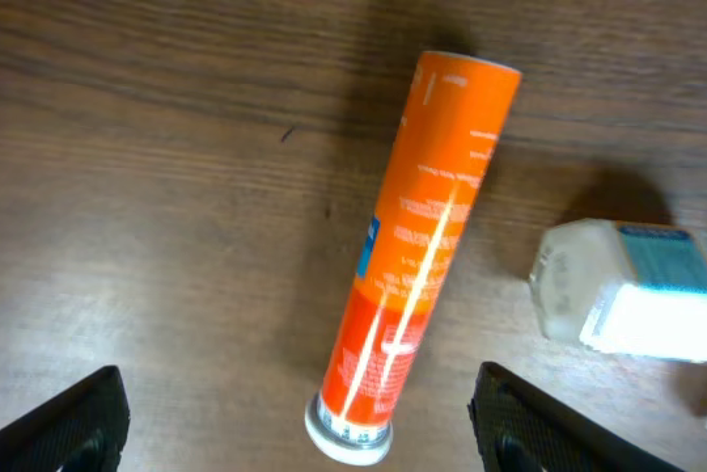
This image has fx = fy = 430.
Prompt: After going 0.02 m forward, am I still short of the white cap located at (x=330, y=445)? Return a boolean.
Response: true

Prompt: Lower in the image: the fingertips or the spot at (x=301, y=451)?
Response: the spot at (x=301, y=451)

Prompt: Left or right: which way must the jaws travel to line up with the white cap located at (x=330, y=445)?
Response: right

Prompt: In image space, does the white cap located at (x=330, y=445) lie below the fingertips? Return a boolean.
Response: true

